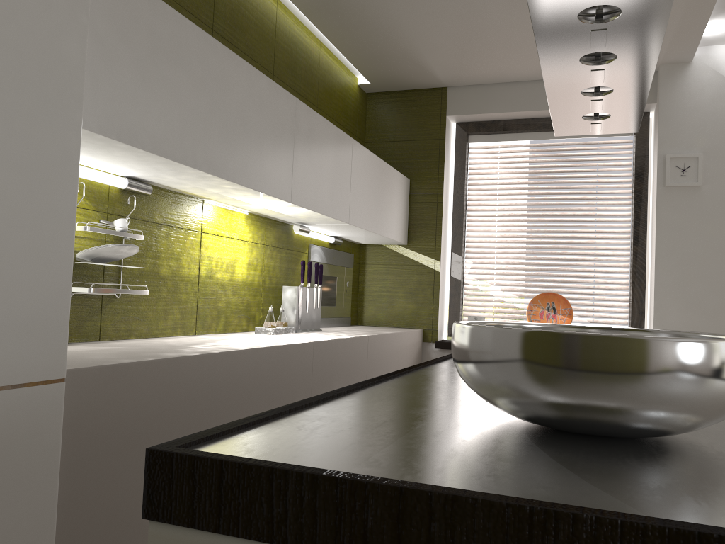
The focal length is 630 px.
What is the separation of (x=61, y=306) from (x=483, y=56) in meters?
2.93

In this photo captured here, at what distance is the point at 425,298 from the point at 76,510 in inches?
116

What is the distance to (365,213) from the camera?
132 inches

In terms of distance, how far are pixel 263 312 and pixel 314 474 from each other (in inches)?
103

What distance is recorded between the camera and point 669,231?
351 centimetres

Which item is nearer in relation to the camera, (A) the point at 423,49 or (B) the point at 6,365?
(B) the point at 6,365

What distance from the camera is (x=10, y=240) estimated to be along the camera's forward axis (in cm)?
116

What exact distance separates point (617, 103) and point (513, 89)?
6.01ft

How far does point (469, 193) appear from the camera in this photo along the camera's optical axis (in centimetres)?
422

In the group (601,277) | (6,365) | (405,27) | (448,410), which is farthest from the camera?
(601,277)

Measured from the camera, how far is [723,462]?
536 millimetres

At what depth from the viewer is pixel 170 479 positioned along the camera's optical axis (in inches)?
18.6

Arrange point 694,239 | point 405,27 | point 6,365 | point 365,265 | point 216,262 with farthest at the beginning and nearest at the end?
point 365,265
point 694,239
point 405,27
point 216,262
point 6,365

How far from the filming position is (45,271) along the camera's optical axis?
4.05 ft

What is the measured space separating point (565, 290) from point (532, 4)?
8.92ft

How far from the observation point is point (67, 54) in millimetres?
1273

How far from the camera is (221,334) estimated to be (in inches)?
103

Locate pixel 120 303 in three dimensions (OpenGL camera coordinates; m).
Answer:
(-0.81, -0.11, -2.09)

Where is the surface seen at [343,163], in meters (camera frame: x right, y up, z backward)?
(-0.09, 0.53, -3.04)

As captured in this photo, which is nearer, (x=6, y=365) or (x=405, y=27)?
(x=6, y=365)

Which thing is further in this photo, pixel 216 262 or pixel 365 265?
pixel 365 265

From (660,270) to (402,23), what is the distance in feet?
6.40

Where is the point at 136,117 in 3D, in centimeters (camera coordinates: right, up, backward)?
(-60, 41, -166)
